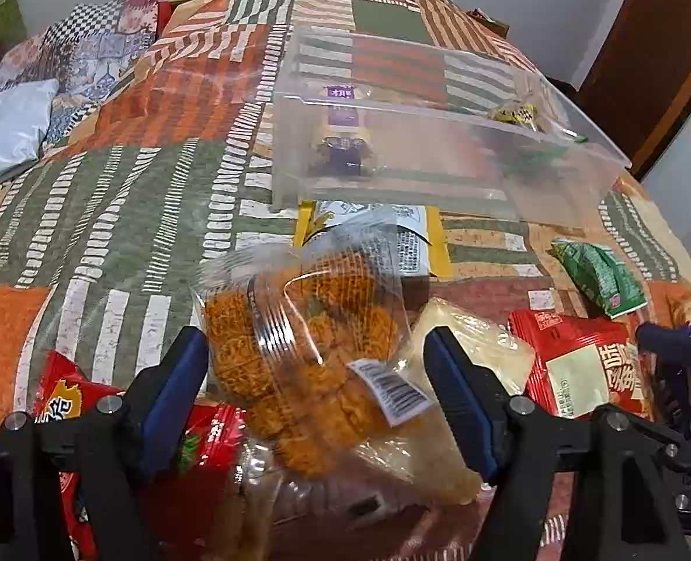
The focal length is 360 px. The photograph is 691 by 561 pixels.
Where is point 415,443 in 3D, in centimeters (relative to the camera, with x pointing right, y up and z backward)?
(2.5, -5.8, -11.6)

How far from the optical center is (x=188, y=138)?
0.229 m

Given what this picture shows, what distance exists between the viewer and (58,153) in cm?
22.0

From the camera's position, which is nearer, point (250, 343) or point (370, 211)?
point (250, 343)

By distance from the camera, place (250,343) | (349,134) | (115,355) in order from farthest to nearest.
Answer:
(349,134)
(115,355)
(250,343)

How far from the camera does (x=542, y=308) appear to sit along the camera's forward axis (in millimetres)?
197

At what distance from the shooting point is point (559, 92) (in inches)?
10.27

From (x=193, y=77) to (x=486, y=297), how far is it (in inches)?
12.81

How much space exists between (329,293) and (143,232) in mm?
120

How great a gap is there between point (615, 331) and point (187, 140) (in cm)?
30.6

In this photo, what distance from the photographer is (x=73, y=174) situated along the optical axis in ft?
0.652

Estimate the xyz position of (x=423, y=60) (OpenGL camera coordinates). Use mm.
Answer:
(78, 205, -288)

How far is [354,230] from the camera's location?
17.6 centimetres

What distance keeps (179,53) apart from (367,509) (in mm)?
451

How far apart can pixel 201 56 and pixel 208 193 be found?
0.673 feet

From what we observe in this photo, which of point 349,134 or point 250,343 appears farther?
point 349,134

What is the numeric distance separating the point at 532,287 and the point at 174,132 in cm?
27.5

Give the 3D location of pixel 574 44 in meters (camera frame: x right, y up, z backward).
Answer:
(1.464, 1.377, -1.512)

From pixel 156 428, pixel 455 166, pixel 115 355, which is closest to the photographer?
pixel 156 428

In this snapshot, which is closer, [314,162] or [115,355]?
[115,355]

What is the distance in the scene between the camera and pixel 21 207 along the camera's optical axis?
181 millimetres

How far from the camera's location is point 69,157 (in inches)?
8.25

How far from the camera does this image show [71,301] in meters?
0.144
